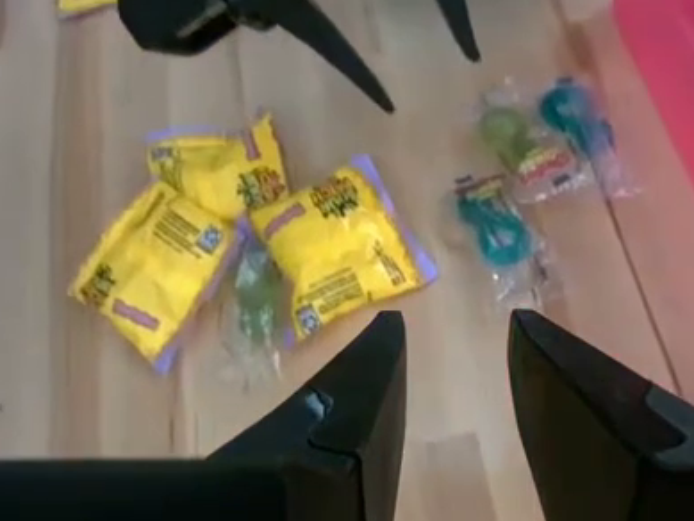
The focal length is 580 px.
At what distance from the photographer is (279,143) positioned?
328mm

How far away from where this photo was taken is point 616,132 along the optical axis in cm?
28.0

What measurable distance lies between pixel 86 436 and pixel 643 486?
294 mm

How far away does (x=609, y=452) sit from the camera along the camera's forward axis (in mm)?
65

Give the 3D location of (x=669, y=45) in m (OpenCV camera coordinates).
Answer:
(0.172, -0.115, 0.288)

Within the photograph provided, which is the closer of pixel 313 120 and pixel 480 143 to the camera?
pixel 480 143

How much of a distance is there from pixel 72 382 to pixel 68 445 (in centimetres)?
3.0

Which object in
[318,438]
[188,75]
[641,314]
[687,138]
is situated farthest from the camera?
[188,75]

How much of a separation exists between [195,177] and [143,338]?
86 millimetres

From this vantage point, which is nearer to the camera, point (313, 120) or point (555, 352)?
point (555, 352)

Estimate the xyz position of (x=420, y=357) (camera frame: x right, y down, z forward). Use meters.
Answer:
(0.034, 0.045, 0.269)

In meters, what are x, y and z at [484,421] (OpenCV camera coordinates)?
(0.061, 0.071, 0.252)

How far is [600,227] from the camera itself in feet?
0.874

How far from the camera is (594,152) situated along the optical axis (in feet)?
0.911

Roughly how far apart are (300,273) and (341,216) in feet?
0.114

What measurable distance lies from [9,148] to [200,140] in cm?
12.9

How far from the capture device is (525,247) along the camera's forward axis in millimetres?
272

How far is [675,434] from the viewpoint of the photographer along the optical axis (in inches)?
2.37

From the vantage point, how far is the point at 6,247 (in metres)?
0.353

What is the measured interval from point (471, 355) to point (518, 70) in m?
0.159

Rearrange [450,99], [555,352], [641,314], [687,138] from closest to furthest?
[555,352]
[641,314]
[687,138]
[450,99]

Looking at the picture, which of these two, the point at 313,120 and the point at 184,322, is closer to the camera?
the point at 184,322

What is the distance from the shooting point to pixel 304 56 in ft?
1.139
